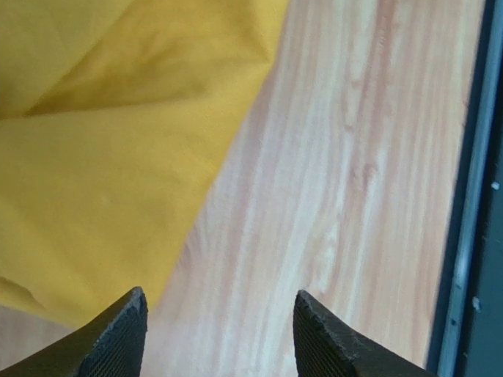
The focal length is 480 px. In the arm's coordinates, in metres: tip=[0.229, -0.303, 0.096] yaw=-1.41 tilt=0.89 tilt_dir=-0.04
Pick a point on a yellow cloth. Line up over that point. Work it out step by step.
Yellow cloth: pixel (134, 52)
Spot straight below the gripper: (177, 279)
Gap right in the image ~ -0.023 m
Gap up in the image ~ 0.104 m
Image right, in the arm's axes = (cos(yaw), sin(yaw)) = (cos(-1.41), sin(-1.41)) = (0.160, -0.987)
Image up, in the arm's axes = (-sin(yaw), cos(yaw)) = (0.987, 0.160)
Move = gap right * image right + gap up * image up = -0.023 * (0.160, -0.987) + 0.104 * (0.987, 0.160) = (0.099, 0.039) m
Target = tip + move = (0.229, -0.303) + (0.099, 0.039) = (0.328, -0.264) m
Length of the move = sqrt(0.099**2 + 0.039**2) = 0.106 m
Already lined up (within 0.02 m)? 0.106 >= 0.02, so no
